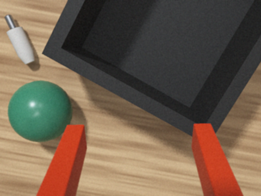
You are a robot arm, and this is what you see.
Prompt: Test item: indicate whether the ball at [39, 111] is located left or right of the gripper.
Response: Left, judging by the image.

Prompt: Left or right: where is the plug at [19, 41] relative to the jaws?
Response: Left.

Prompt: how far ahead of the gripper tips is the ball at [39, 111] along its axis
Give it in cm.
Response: 8.2 cm or so.

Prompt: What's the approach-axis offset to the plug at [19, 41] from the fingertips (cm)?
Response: 12.5 cm more.

